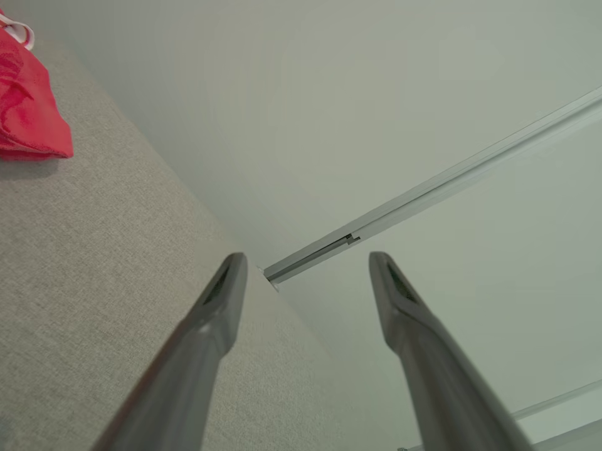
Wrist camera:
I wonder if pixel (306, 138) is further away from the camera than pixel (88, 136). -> yes
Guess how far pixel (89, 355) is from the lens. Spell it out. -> nineteen centimetres
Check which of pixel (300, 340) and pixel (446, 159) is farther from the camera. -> pixel (446, 159)
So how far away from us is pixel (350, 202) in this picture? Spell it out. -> seventy-two centimetres
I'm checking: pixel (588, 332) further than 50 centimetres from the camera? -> yes
